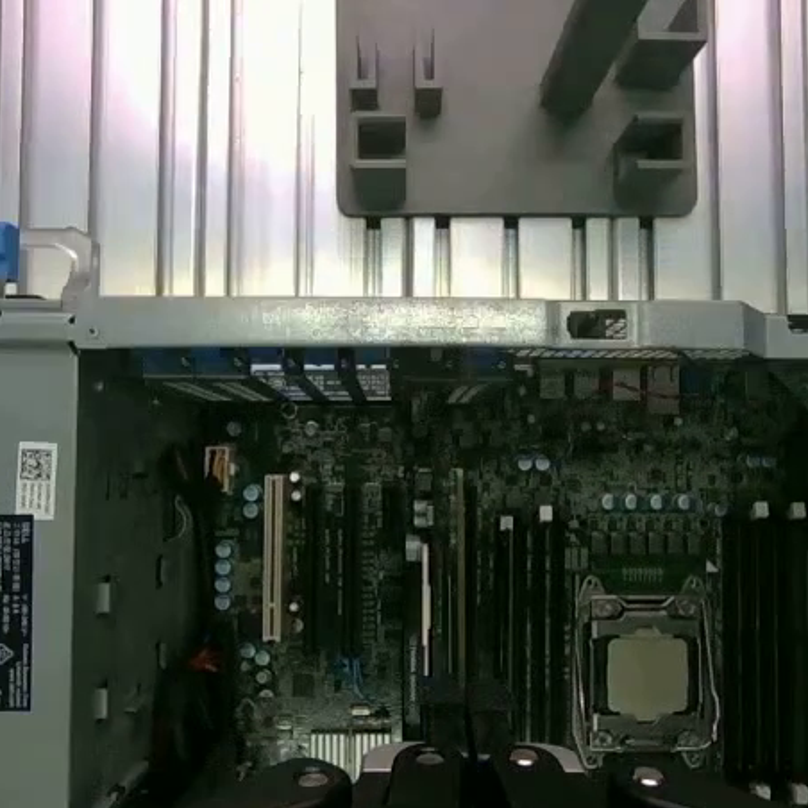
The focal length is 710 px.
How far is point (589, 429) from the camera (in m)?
0.384
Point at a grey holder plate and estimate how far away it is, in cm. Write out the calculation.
Location: (446, 133)
Endpoints: (338, 108), (692, 108)
Apparent size = 692 - 338 = 354 px
Physical size: about 20.5 cm
Distance = focal length * physical size / apparent size = 710 * 20.5 / 354 = 41.1 cm
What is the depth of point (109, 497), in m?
0.263
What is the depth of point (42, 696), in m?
0.231
